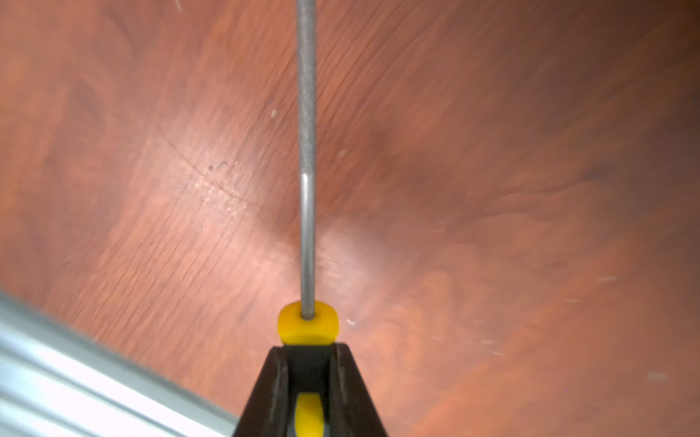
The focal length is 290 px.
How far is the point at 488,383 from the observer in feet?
0.60

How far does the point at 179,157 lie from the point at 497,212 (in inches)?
5.60

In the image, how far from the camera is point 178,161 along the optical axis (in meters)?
0.11

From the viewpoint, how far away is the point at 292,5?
100 millimetres

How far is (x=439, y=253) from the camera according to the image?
0.483ft

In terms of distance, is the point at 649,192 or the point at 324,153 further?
the point at 649,192

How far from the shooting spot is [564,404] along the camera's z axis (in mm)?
199

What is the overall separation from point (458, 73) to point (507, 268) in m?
0.09

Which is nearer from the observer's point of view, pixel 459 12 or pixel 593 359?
pixel 459 12

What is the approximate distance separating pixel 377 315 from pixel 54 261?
15.6cm

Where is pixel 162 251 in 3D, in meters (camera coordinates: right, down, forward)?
(-0.086, 0.014, 0.125)

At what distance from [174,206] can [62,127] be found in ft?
0.17

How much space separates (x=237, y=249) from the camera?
13.0cm

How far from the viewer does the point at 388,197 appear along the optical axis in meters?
0.13

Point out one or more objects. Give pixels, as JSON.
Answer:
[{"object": "file", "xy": [305, 124]}]

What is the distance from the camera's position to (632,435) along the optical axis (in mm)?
218

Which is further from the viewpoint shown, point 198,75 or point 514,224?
point 514,224

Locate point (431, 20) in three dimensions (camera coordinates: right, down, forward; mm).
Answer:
(30, -69, 110)
